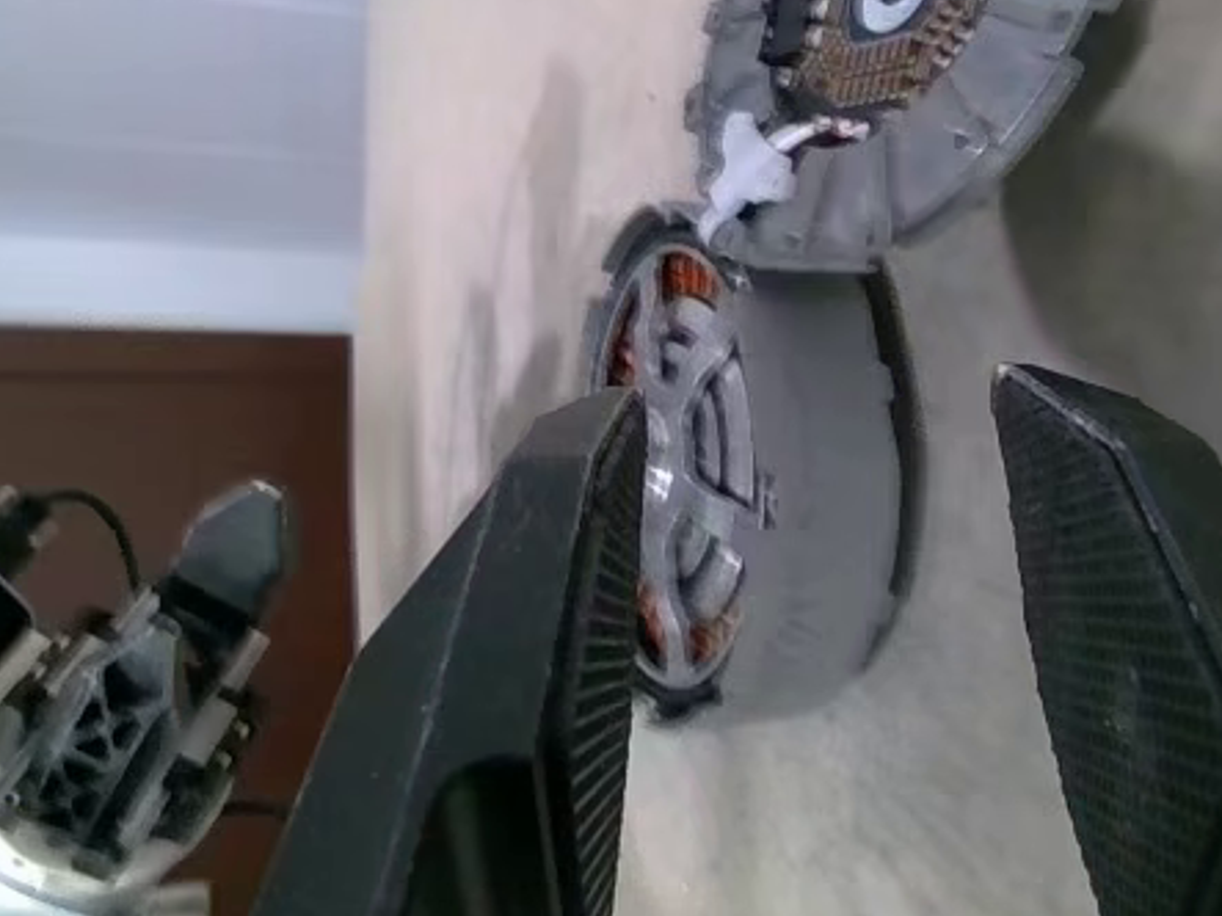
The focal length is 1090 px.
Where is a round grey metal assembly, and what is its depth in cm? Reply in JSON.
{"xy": [768, 376], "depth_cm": 14.9}
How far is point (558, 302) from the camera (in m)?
0.322
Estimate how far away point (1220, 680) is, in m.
0.061
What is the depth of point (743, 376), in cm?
15.3
